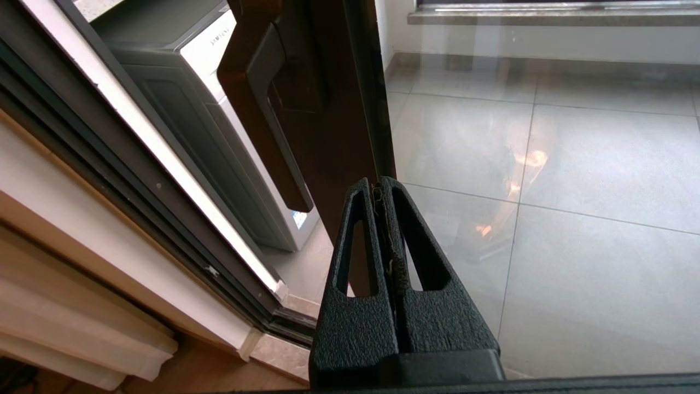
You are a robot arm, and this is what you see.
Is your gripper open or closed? My gripper looks closed, with its two fingers together.
What depth would a depth sensor at the camera report for the dark pull handle seen at (262, 110) (cm)? Roughly is fine. 20 cm
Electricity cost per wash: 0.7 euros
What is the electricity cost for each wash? The electricity cost is 0.7 euros per wash.
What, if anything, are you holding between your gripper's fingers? Nothing that I can see.
Compare the point at (204, 75) with the point at (120, 144): which one is closer to the camera? The point at (120, 144)
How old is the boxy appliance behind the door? I can't tell from the photo.
Could you figure out which of the point at (632, 231) and the point at (122, 196) is farther away? The point at (632, 231)
